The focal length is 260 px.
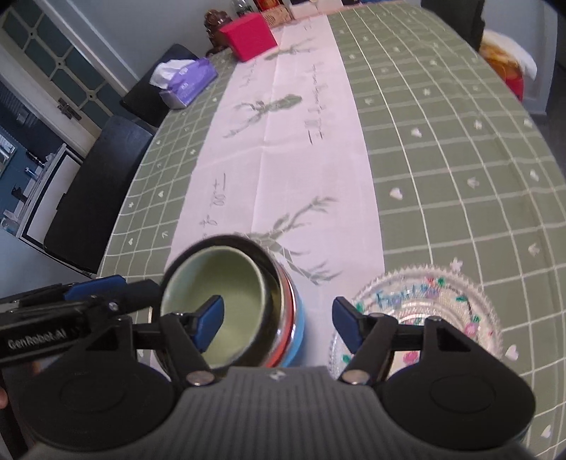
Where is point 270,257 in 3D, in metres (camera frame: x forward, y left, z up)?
(0.191, 0.006, -0.014)

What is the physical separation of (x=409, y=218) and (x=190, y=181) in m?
0.357

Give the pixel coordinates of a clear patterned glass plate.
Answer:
[425, 308]

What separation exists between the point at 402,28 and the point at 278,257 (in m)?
0.641

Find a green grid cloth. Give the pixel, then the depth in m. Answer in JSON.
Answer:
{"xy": [442, 159], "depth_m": 0.269}

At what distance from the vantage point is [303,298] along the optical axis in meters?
0.265

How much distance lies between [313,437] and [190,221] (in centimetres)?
38.8

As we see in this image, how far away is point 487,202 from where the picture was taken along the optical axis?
0.729 feet

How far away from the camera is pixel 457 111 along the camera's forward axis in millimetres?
287

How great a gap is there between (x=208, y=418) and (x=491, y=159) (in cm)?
36.5

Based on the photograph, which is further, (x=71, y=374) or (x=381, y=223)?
(x=381, y=223)

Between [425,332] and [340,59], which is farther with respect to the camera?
[340,59]

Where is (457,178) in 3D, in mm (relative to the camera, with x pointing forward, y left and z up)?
(250, -206, 69)

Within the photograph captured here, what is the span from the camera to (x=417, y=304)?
7.93 inches

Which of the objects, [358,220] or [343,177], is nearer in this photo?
[358,220]

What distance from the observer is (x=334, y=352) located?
0.227m

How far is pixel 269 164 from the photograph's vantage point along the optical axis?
0.379 metres

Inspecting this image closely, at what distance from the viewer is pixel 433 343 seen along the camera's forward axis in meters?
0.067

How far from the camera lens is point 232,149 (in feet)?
1.428
